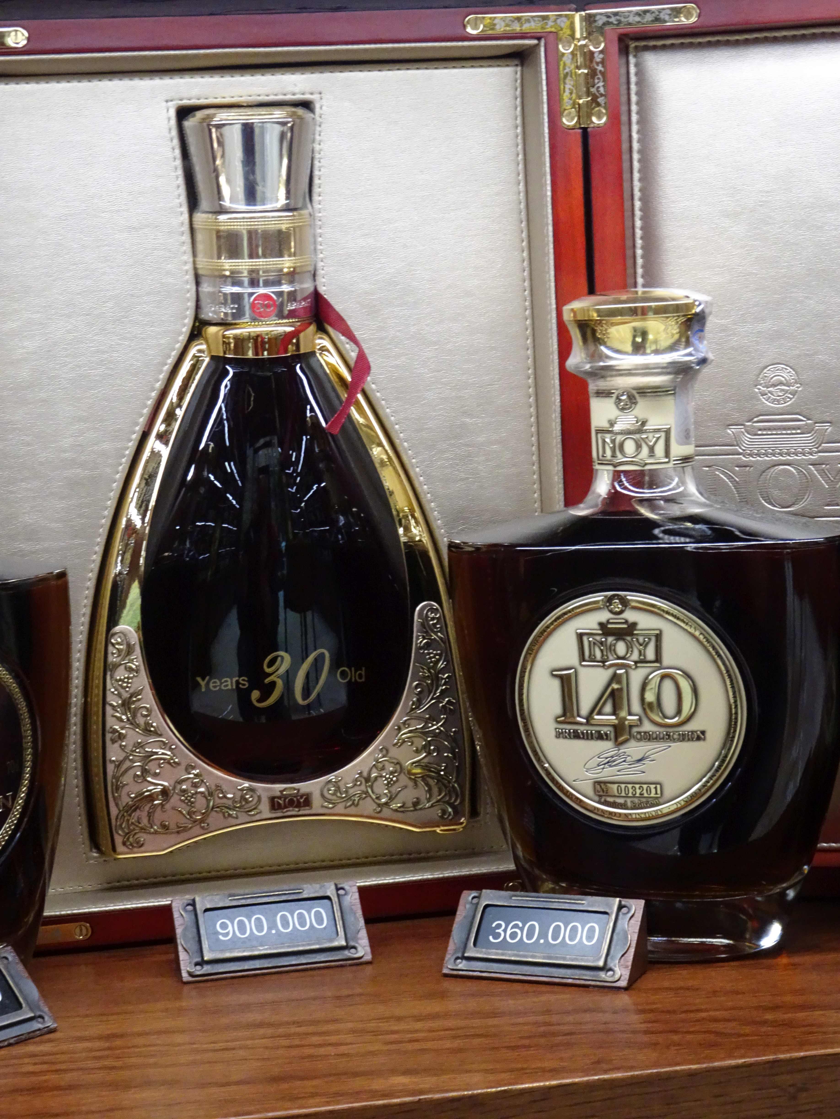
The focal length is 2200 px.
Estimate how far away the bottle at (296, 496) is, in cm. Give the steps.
Opposite edges: (219, 109), (283, 820)
True size ≈ 29.4 cm
Apparent size = √((283 − 219)² + (820 − 109)²) = 714 px
Distance = focal length × true size / apparent size = 2200 × 29.4 / 714 = 90.6 cm
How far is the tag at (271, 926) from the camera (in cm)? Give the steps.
Opposite edges: (176, 941), (363, 919)
True size ≈ 7.4 cm
Apparent size = √((363 − 176)² + (941 − 919)²) = 188 px
Distance = focal length × true size / apparent size = 2200 × 7.4 / 188 = 86.6 cm
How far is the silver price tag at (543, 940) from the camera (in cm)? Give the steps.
Opposite edges: (452, 930), (646, 945)
True size ≈ 7.4 cm
Apparent size = √((646 − 452)² + (945 − 930)²) = 195 px
Distance = focal length × true size / apparent size = 2200 × 7.4 / 195 = 83.5 cm
